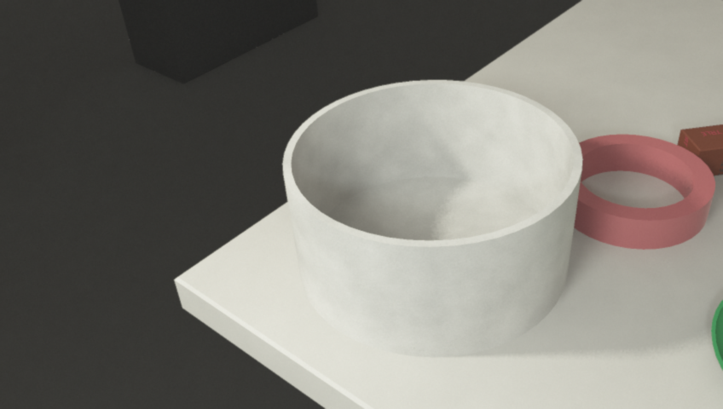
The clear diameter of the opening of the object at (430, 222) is 165 millimetres.
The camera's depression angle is 37°.
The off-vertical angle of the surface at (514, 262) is 0°.
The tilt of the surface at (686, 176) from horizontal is 90°.
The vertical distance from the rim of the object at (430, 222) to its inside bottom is 77 millimetres.
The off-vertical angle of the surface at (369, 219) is 90°.
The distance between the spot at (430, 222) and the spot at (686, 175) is 180 millimetres.
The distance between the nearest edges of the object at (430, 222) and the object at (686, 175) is 12 millimetres.
